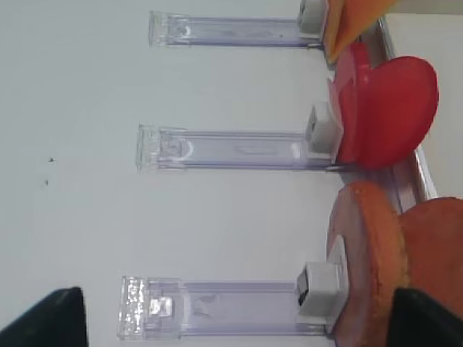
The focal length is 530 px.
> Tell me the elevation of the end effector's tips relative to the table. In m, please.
0.200m
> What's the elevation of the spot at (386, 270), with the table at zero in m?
0.094m
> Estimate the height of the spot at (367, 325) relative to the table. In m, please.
0.071m
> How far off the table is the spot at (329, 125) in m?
0.039m
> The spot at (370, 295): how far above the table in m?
0.083m
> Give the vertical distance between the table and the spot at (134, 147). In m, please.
0.000m
